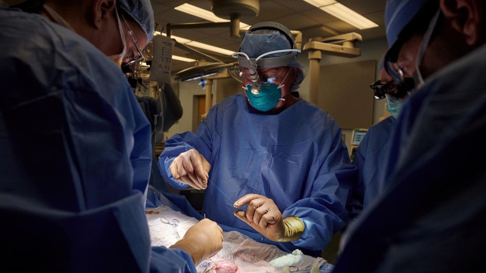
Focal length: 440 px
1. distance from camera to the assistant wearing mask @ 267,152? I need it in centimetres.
Approximately 164 cm
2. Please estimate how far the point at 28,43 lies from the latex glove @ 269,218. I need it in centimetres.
Approximately 80 cm
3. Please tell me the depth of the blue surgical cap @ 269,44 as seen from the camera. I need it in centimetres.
Approximately 162 cm
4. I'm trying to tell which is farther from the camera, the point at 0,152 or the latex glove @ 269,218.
The latex glove @ 269,218
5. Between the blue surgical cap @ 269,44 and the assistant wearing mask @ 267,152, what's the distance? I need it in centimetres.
Approximately 40 cm
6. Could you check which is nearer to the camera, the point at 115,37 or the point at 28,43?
The point at 28,43
